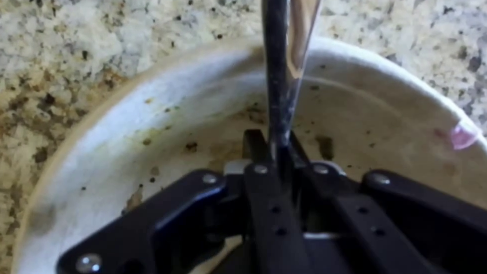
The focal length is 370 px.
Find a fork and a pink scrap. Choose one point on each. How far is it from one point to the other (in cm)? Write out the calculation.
Fork: at (289, 35), depth ≈ 13.0 cm
Pink scrap: at (464, 135), depth ≈ 13.8 cm
Offset across the image ≈ 7.7 cm
Depth offset = 13.8 - 13.0 = 0.8 cm
Straight-line distance = sqrt(offset across the image^2 + depth offset^2) = sqrt(7.7^2 + 0.8^2) = 7.7 cm
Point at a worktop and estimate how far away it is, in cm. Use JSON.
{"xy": [33, 35], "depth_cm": 20.0}
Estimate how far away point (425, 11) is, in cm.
20.5
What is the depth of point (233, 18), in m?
0.202
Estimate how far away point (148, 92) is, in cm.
13.8
